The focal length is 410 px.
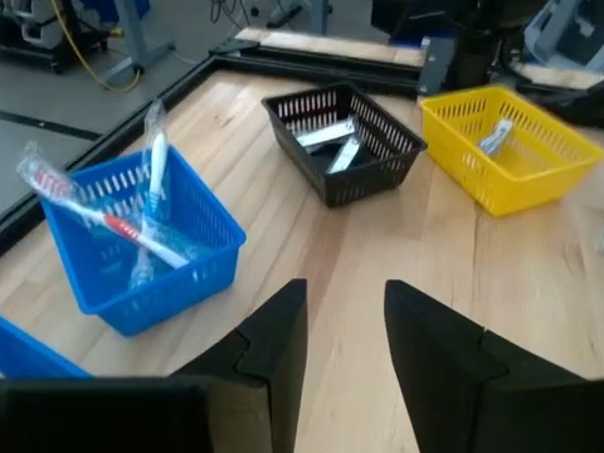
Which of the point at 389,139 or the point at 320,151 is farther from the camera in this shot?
the point at 320,151

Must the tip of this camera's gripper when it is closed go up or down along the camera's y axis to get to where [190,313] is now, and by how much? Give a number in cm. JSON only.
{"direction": "down", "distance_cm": 4.6}

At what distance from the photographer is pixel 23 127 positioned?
2226 mm

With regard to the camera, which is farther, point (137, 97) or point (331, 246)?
point (137, 97)

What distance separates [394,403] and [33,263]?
1.026 feet

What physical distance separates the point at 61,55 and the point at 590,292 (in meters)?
3.18

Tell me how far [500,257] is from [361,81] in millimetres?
329

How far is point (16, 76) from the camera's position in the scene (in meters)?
2.67

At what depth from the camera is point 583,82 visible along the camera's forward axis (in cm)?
59.5

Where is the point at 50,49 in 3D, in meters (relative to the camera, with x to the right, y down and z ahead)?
(-1.587, -1.119, 2.605)

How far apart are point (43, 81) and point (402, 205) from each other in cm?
297.2

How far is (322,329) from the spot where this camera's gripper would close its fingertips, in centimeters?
19.9

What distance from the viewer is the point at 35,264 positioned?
0.35 m

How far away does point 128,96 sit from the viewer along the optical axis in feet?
8.14

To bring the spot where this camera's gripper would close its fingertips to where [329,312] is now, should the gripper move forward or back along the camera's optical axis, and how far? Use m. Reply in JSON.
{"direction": "forward", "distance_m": 0.201}

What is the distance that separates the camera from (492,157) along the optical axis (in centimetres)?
45.1

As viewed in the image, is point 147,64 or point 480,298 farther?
point 147,64

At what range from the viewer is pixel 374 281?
332 mm

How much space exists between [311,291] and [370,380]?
84 millimetres

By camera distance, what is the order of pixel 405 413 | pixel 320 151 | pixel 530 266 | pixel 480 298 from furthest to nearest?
pixel 320 151
pixel 530 266
pixel 480 298
pixel 405 413

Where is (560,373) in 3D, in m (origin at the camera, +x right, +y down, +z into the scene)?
(0.038, 0.022, 0.058)

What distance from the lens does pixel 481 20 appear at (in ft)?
1.51

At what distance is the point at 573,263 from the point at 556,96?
27.3 centimetres

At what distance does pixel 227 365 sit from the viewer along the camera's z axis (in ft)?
0.21

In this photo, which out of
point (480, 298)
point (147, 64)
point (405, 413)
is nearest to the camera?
point (405, 413)

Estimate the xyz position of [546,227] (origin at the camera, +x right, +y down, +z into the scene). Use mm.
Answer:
(231, 1, 376)

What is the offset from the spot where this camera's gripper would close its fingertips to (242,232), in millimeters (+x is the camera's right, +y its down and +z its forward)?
(-55, -16, 182)
